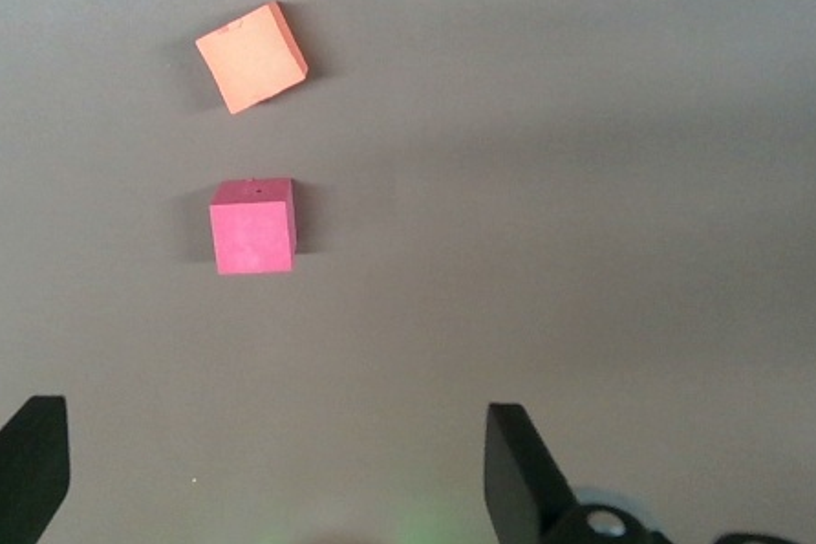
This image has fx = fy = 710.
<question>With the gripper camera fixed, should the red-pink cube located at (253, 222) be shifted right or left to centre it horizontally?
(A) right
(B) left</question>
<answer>(A) right</answer>
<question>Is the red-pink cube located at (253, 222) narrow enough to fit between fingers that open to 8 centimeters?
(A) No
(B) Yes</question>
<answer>(B) Yes</answer>
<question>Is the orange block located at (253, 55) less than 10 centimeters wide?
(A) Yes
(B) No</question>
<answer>(A) Yes</answer>
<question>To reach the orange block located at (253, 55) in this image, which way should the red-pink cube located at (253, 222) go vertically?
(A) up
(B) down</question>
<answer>(A) up</answer>
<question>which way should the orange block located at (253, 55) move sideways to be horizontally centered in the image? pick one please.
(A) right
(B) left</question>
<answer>(A) right</answer>
